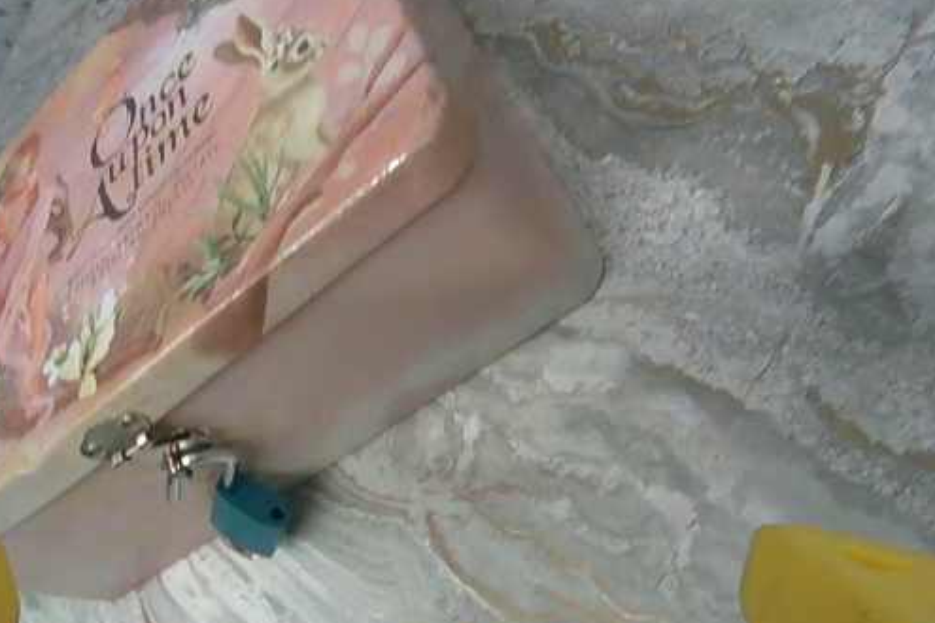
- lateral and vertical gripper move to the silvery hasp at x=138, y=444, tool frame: Left: 62mm; down: 49mm.
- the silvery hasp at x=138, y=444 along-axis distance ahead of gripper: 90mm.
